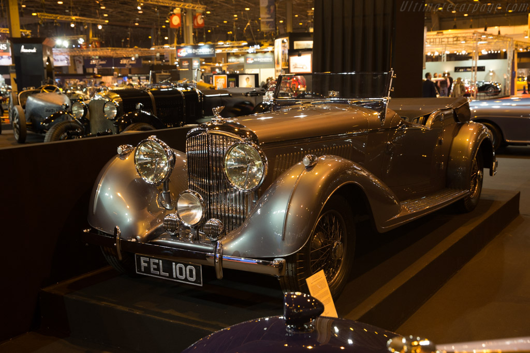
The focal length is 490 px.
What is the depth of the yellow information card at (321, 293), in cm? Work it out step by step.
Endpoints: (321, 270), (336, 317)
Actual size ≈ 24.6 cm
Size in the image = √((336 - 321)² + (317 - 270)²) = 49 px
Depth = focal length · actual size / size in the image = 490 · 24.6 / 49 = 246.0 cm
